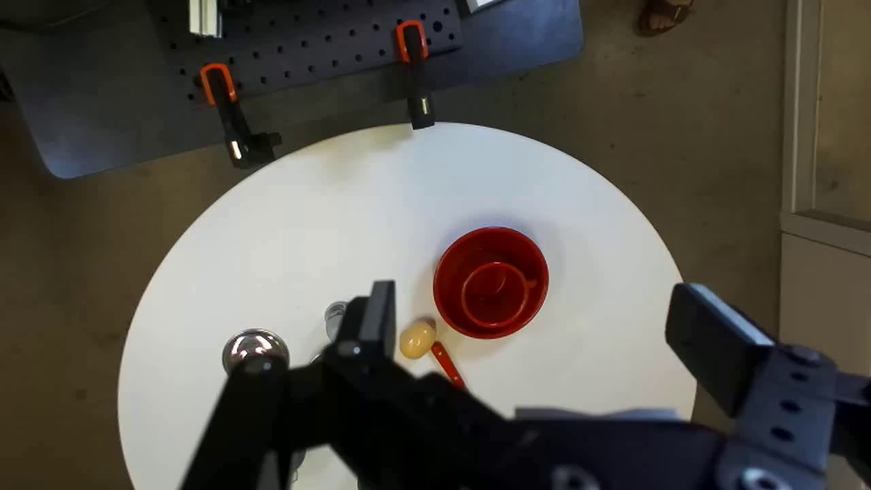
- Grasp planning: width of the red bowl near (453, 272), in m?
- Best guess: 0.153 metres.
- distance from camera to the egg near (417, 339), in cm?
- The egg near (417, 339) sits about 69.3 centimetres away.
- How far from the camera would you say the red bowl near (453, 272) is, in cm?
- Somewhere near 66.3 centimetres.
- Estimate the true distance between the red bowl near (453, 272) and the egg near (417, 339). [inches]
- Just about 4.4 inches.
